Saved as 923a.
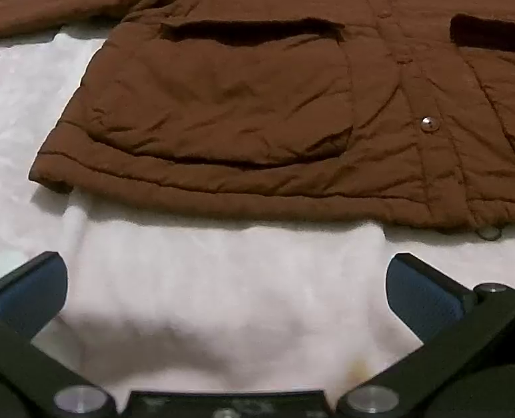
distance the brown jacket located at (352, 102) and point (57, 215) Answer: Just about 231mm.
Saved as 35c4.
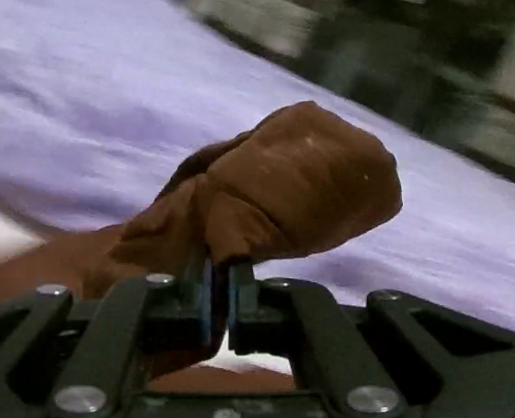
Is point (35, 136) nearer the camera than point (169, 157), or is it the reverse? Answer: Point (35, 136) sits closer.
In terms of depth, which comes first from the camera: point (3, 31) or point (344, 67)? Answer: It looks like point (3, 31) is nearer.
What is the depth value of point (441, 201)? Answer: Its depth is about 807mm.
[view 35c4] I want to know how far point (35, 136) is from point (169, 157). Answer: The distance is about 154mm.
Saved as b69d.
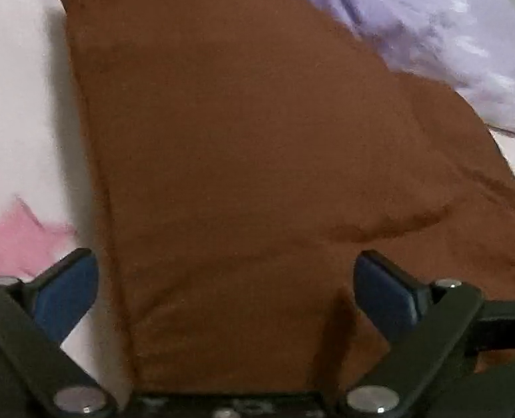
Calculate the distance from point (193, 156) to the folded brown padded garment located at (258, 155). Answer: Close to 26mm.
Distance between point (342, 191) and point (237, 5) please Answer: My estimate is 115mm.
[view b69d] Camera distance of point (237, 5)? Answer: Maybe 241mm.
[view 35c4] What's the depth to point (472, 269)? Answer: Close to 647mm.
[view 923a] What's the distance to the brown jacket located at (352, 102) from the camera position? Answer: Its depth is about 368mm.
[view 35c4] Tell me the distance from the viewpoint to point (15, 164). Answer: Estimated at 438mm.
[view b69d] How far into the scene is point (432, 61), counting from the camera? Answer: Roughly 600mm from the viewpoint.
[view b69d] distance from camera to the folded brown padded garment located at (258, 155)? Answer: The depth is 196mm.
